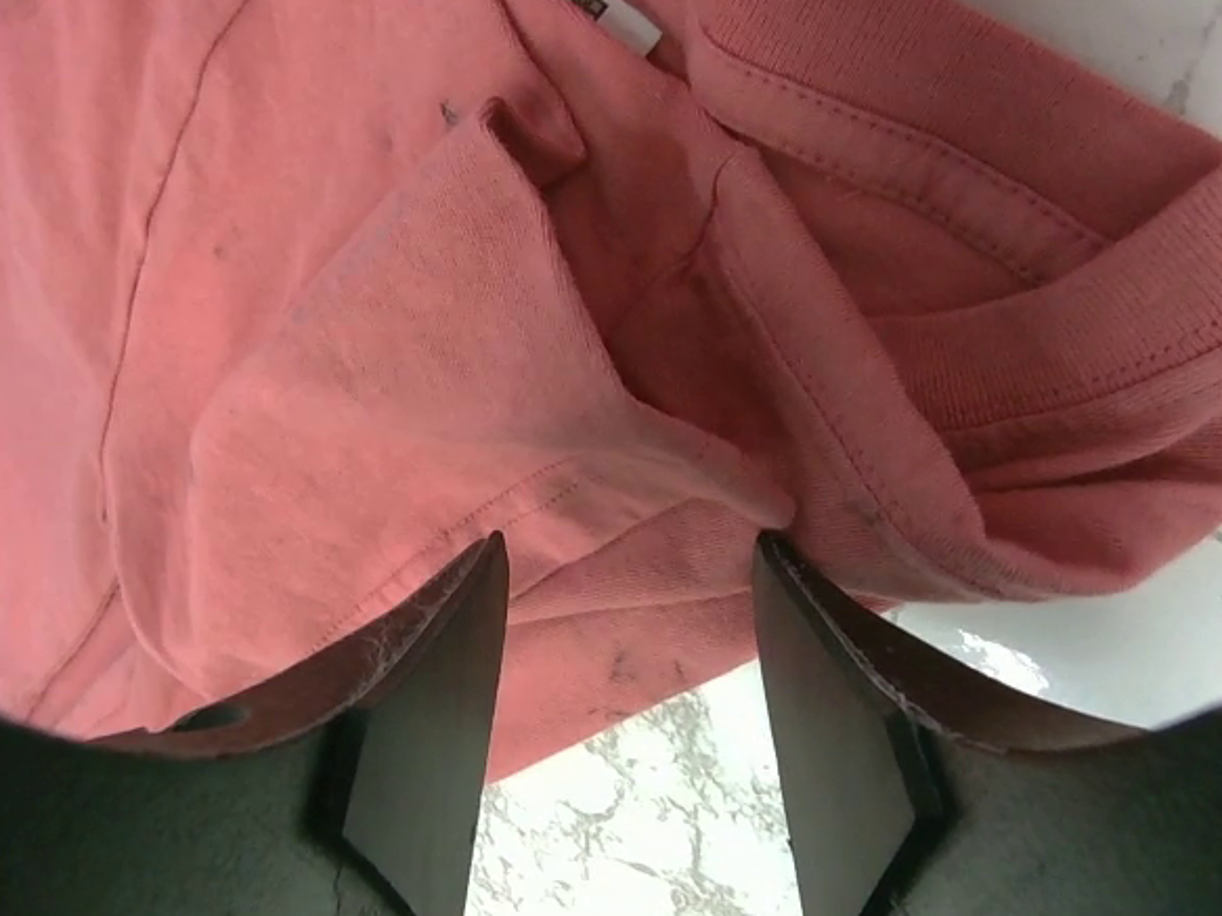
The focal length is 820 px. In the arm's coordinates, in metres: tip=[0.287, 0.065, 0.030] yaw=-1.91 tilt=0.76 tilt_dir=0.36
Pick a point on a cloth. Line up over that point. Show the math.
Cloth: pixel (372, 269)
Where the gripper would land: (646, 546)
Gap right in the picture ≈ -0.040 m
Gap up in the picture ≈ 0.051 m
Picture right, in the arm's axes = (cos(yaw), sin(yaw)) = (cos(-1.91), sin(-1.91)) = (-0.333, -0.943)
Picture up, in the arm's axes = (-sin(yaw), cos(yaw)) = (0.943, -0.333)
Move = gap right * picture right + gap up * picture up = -0.040 * (-0.333, -0.943) + 0.051 * (0.943, -0.333) = (0.061, 0.021) m
Target = tip + move = (0.287, 0.065) + (0.061, 0.021) = (0.348, 0.086) m
Length of the move = sqrt(0.061^2 + 0.021^2) = 0.065 m
Lined up to begin with (within 0.02 m)? 0.065 >= 0.02, so no
